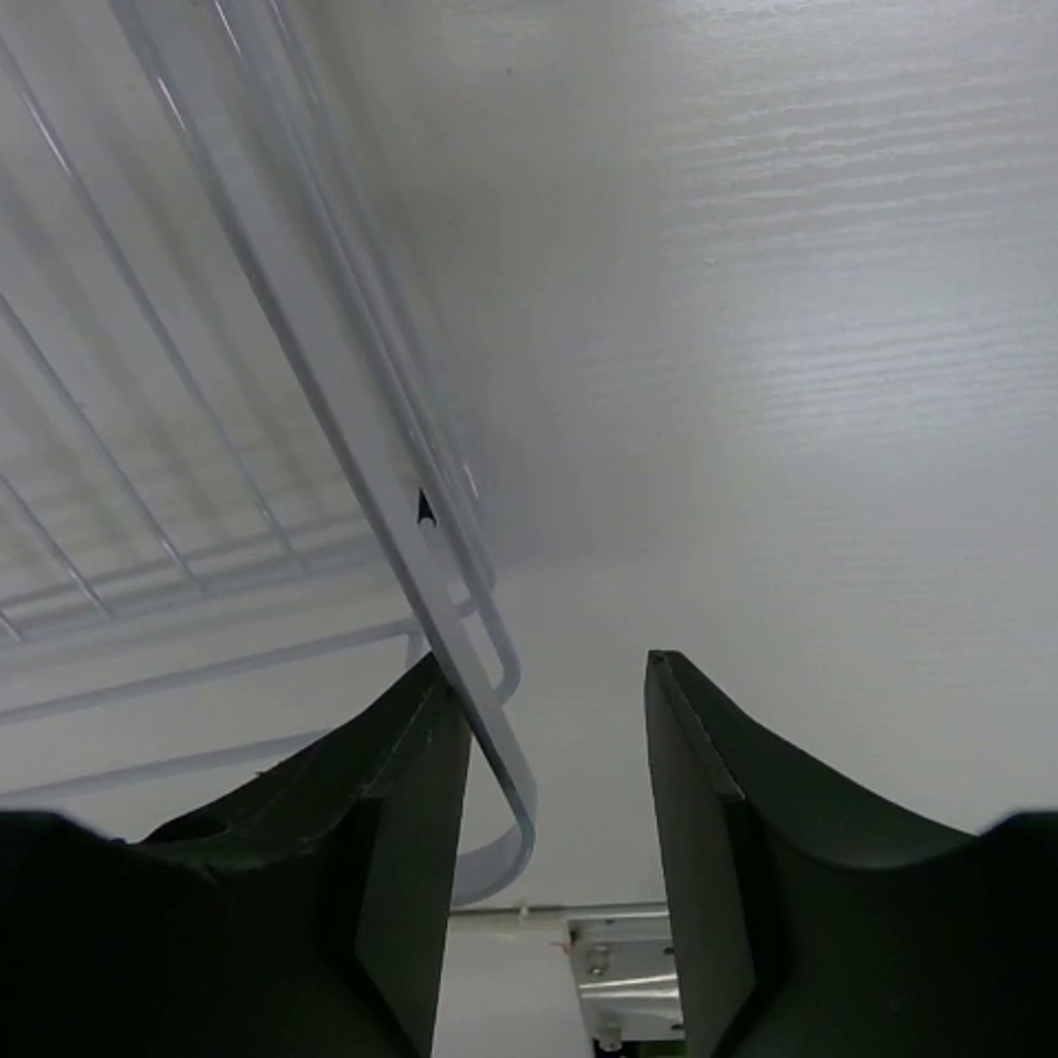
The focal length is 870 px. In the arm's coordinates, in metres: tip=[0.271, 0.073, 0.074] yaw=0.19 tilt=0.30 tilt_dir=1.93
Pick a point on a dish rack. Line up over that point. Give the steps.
Dish rack: pixel (142, 402)
Going straight down, the gripper lands at: (571, 437)
Offset right in the image ≈ -0.112 m
Offset up in the image ≈ 0.009 m
Image right, in the arm's axes = (cos(yaw), sin(yaw)) = (cos(0.19), sin(0.19)) = (0.982, 0.189)
Image up, in the arm's axes = (-sin(yaw), cos(yaw)) = (-0.189, 0.982)
Move = offset right × image right + offset up × image up = -0.112 × (0.982, 0.189) + 0.009 × (-0.189, 0.982) = (-0.112, -0.012) m
Target = tip + move = (0.271, 0.073) + (-0.112, -0.012) = (0.159, 0.061) m
Distance to move = √((-0.112)² + (-0.012)²) = 0.113 m
Lined up before moving (within 0.02 m)? 0.113 ≥ 0.02, so no
